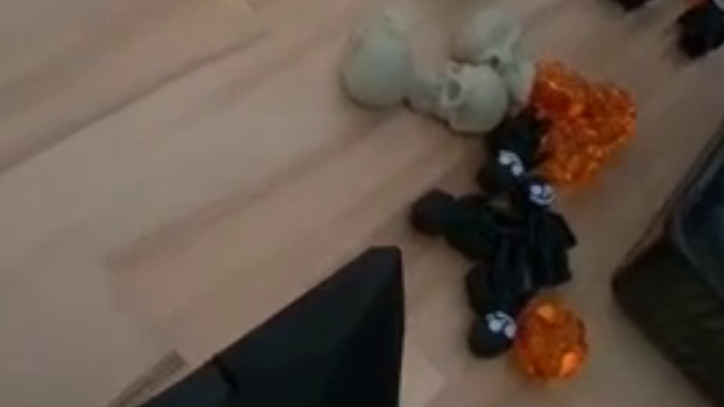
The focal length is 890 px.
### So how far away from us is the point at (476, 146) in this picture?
0.290 m

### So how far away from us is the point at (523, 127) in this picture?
0.289 m

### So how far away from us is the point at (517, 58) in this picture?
0.292 m

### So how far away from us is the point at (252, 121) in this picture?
0.262 m

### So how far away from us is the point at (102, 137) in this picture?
0.244 m

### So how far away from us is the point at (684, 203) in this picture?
0.248 m

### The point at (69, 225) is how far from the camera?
0.233 m

